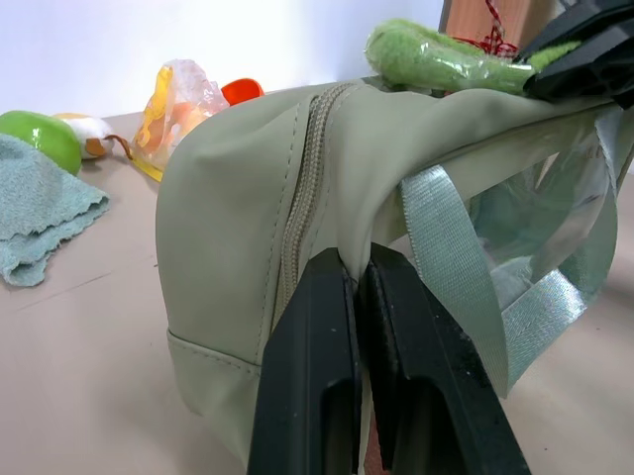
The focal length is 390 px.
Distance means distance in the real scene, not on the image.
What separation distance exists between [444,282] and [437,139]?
0.039 metres

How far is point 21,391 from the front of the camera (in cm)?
18.8

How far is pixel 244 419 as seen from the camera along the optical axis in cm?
13.6

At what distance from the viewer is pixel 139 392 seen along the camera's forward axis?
193mm

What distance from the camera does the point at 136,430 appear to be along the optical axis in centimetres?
17.7

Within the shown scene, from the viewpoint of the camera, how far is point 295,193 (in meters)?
0.112

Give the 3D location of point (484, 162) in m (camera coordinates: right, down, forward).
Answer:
(0.051, -0.023, 0.120)

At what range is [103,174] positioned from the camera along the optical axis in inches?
15.35

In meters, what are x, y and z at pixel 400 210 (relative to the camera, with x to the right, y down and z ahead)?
(0.022, -0.007, 0.103)

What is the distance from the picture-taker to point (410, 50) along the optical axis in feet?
0.448

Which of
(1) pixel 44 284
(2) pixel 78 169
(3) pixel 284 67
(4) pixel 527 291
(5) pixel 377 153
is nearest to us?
(5) pixel 377 153

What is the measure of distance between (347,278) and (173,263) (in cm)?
7.5

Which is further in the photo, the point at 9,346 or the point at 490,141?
the point at 9,346

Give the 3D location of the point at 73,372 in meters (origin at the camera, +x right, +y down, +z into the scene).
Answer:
(-0.127, 0.070, 0.200)

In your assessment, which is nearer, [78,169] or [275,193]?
[275,193]

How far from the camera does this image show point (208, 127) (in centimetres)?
12.6

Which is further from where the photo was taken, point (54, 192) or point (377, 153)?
point (54, 192)

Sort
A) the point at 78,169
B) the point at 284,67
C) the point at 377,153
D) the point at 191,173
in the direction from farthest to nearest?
the point at 284,67
the point at 78,169
the point at 191,173
the point at 377,153

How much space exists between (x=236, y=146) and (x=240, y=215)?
0.067 ft

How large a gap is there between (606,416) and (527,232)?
10.8 centimetres

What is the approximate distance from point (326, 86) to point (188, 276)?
76 mm

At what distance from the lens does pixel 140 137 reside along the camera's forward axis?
1.268 ft

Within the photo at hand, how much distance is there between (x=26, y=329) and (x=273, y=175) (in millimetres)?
204
